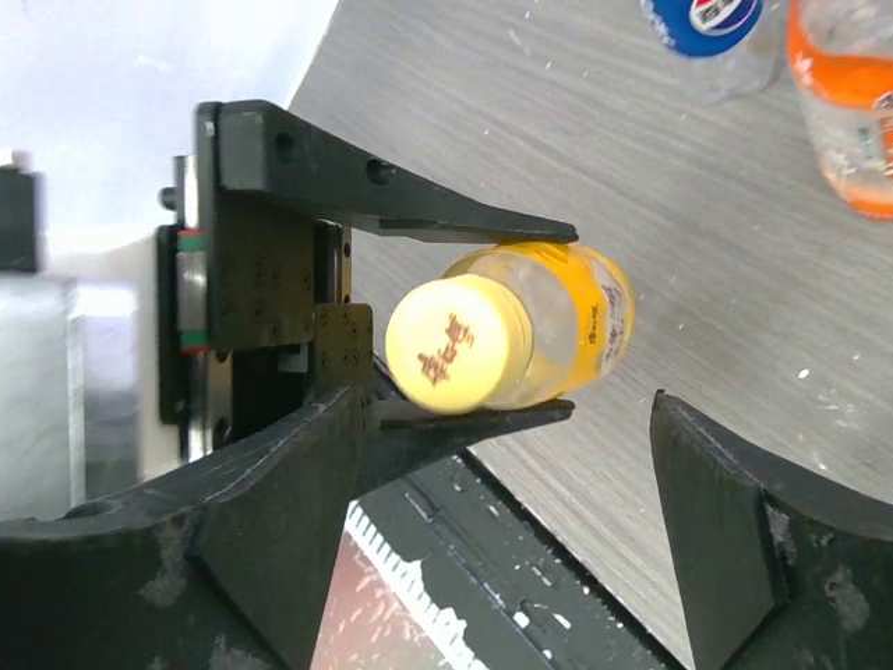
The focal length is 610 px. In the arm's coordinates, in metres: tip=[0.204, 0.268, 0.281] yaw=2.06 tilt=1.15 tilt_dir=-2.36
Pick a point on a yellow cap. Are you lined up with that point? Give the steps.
Yellow cap: pixel (461, 327)
Going straight down, the gripper lands at: (502, 405)
Gap right in the image ≈ 0.005 m, after correcting for the viewing angle (in raw pixels, the point is left of the landing spot)
Gap up in the image ≈ 0.016 m
Image right, in the arm's axes = (cos(yaw), sin(yaw)) = (cos(2.06), sin(2.06)) = (-0.470, 0.883)
Image up, in the arm's axes = (-sin(yaw), cos(yaw)) = (-0.883, -0.470)
Move = gap right × image right + gap up × image up = 0.005 × (-0.470, 0.883) + 0.016 × (-0.883, -0.470) = (-0.016, -0.003) m
Target = tip + move = (0.204, 0.268) + (-0.016, -0.003) = (0.188, 0.265) m
Length of the move = √((-0.016)² + (-0.003)²) = 0.016 m
Lined up (within 0.02 m)? 0.016 < 0.02, so yes
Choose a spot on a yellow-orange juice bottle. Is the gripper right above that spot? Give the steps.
Yellow-orange juice bottle: pixel (505, 334)
Going straight down, the gripper lands at: (502, 405)
Gap right in the image ≈ 0.014 m
Gap up in the image ≈ 0.014 m
Image right, in the arm's axes = (cos(yaw), sin(yaw)) = (cos(2.06), sin(2.06)) = (-0.470, 0.883)
Image up, in the arm's axes = (-sin(yaw), cos(yaw)) = (-0.883, -0.470)
Move = gap right × image right + gap up × image up = 0.014 × (-0.470, 0.883) + 0.014 × (-0.883, -0.470) = (-0.019, 0.006) m
Target = tip + move = (0.204, 0.268) + (-0.019, 0.006) = (0.185, 0.274) m
Length of the move = √((-0.019)² + 0.006²) = 0.01992 m
Lined up (within 0.02 m)? 0.01992 < 0.02, so yes
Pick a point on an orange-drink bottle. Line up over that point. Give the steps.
Orange-drink bottle: pixel (888, 56)
Going straight down, the gripper lands at: (502, 405)
Gap right in the image ≈ 0.092 m
Gap up in the image ≈ 0.117 m
Image right, in the arm's axes = (cos(yaw), sin(yaw)) = (cos(2.06), sin(2.06)) = (-0.470, 0.883)
Image up, in the arm's axes = (-sin(yaw), cos(yaw)) = (-0.883, -0.470)
Move = gap right × image right + gap up × image up = 0.092 × (-0.470, 0.883) + 0.117 × (-0.883, -0.470) = (-0.147, 0.026) m
Target = tip + move = (0.204, 0.268) + (-0.147, 0.026) = (0.057, 0.294) m
Length of the move = √((-0.147)² + 0.026²) = 0.149 m
Lined up before the move (within 0.02 m)? 0.149 ≥ 0.02, so no
